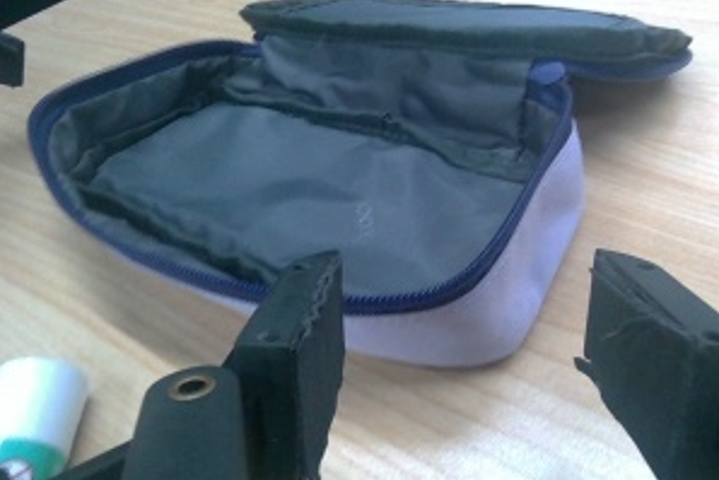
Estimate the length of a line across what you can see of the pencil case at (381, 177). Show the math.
Physical size ~ 20.7 cm
Endpoints: (34, 150), (583, 193)
Apparent size = sqrt((583 - 34)**2 + (193 - 150)**2) = 551 px
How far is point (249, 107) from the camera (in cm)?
26.5
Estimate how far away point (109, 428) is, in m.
0.164
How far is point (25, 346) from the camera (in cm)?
19.3
